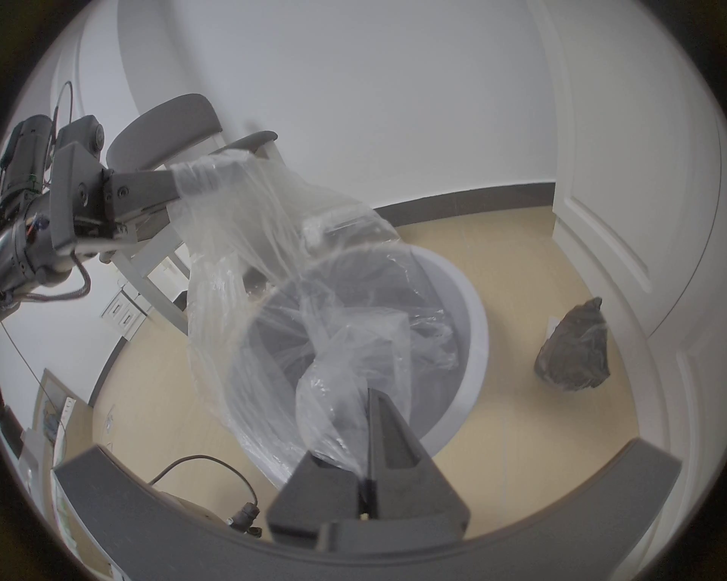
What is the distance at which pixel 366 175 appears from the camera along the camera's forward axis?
62.5 cm

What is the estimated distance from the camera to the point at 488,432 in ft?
0.719

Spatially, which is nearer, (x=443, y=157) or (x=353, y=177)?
(x=443, y=157)

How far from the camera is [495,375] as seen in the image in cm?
27.5

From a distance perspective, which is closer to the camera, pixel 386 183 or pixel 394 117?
pixel 394 117

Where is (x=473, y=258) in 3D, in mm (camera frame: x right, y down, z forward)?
(303, -88, 486)

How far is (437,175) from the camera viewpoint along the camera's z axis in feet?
1.875

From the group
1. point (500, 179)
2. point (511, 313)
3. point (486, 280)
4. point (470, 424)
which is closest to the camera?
point (470, 424)

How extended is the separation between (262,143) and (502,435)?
60.9cm

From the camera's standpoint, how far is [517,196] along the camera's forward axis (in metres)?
0.534

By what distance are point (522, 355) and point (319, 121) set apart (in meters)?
0.827

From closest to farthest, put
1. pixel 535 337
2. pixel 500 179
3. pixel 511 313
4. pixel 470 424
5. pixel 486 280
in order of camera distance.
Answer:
pixel 470 424 < pixel 535 337 < pixel 511 313 < pixel 486 280 < pixel 500 179

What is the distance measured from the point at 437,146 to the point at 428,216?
0.827 feet

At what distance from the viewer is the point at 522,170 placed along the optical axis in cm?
46.7

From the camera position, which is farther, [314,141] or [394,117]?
[314,141]

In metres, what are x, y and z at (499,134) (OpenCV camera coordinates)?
(0.420, -0.476, 0.418)

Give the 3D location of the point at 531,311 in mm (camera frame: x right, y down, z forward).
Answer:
(347, 42, 321)

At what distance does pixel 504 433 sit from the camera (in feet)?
0.679

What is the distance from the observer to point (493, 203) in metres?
0.579

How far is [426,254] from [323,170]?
0.651 m

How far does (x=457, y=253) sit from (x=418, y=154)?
0.344 m

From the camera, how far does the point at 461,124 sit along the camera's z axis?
0.434 m

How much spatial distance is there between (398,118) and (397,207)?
0.308 metres
